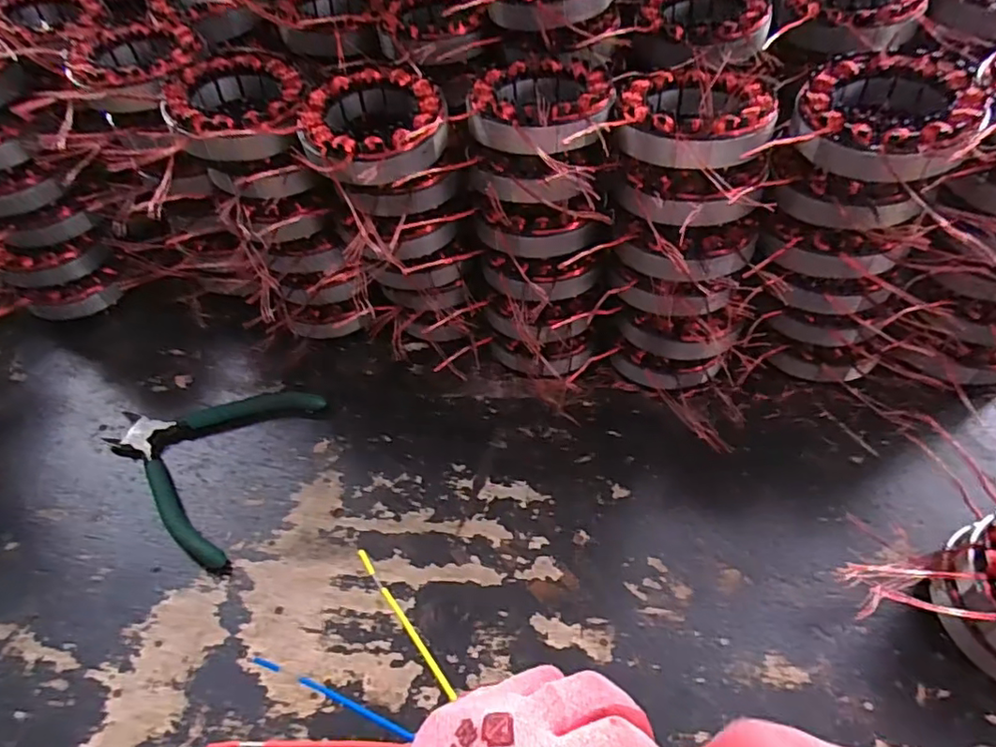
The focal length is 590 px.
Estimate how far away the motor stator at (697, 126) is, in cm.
33.3
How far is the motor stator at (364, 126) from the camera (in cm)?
35.8
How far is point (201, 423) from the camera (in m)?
0.405
